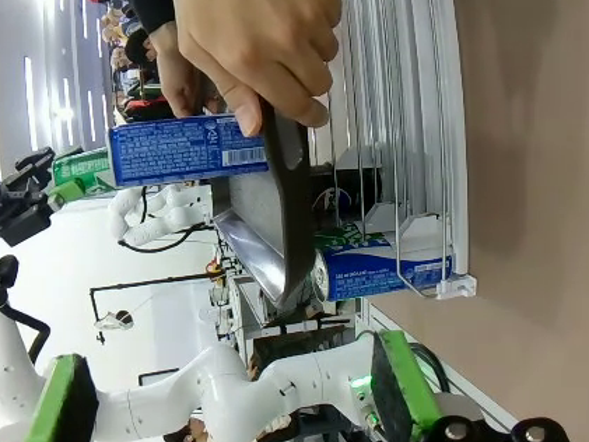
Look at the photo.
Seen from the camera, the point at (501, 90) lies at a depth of 39.0 cm.
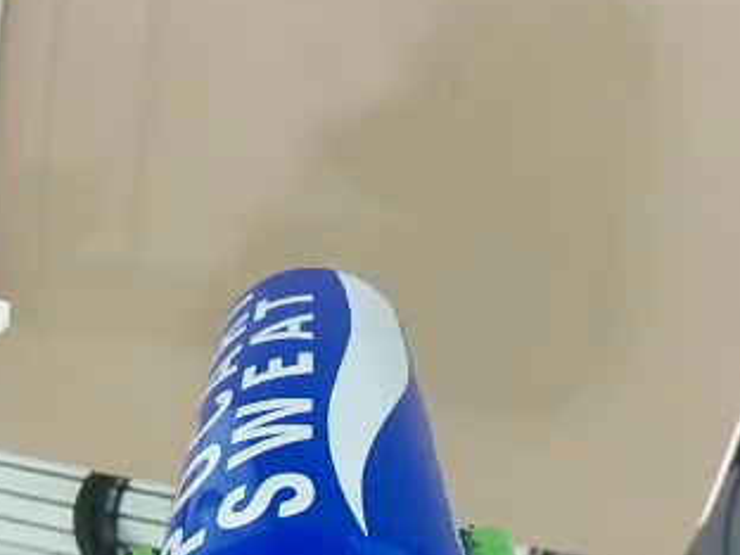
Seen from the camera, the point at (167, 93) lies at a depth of 47.5 cm.
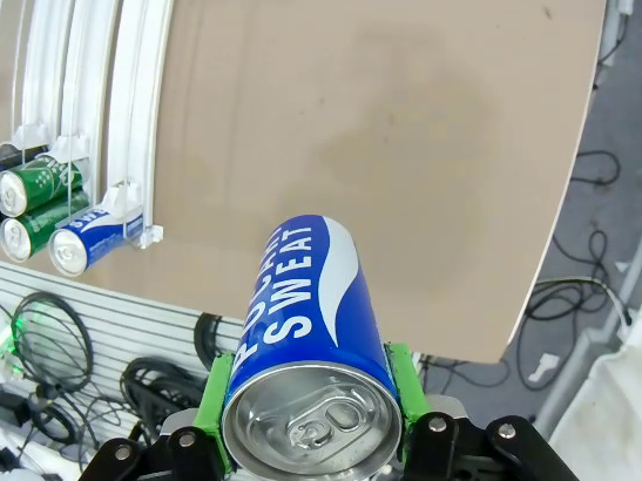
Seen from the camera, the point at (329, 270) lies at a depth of 15.8 cm.
